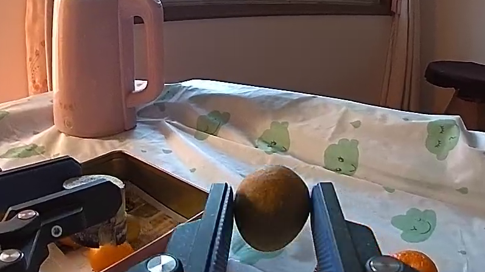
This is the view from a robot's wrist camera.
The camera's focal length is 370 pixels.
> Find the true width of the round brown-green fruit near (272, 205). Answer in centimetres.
3 cm
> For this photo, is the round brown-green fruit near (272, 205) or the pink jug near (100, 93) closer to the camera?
the round brown-green fruit
